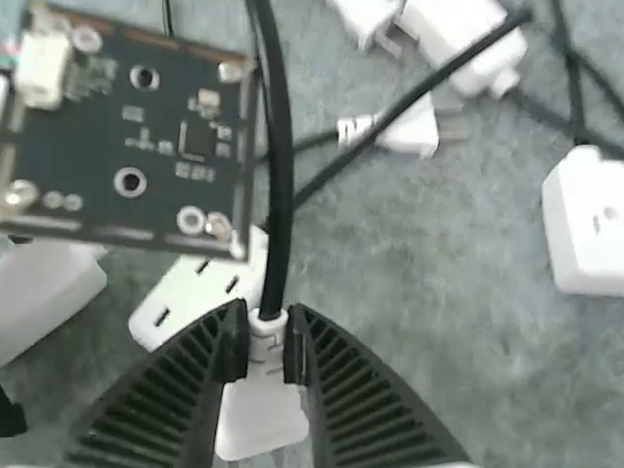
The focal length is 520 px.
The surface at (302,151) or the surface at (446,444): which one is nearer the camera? The surface at (446,444)
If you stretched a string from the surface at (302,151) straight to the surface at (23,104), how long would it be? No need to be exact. 15 cm
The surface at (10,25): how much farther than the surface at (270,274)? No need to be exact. 11 cm
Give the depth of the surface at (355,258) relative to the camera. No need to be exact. 20 cm
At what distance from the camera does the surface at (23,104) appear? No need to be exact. 7 cm
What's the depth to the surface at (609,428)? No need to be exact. 18 cm
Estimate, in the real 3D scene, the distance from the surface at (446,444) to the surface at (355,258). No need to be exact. 12 cm
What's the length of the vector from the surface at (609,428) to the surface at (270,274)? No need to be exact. 14 cm
